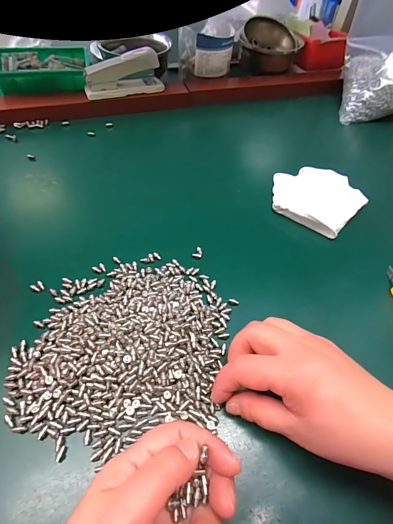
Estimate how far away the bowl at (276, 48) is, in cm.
60.6
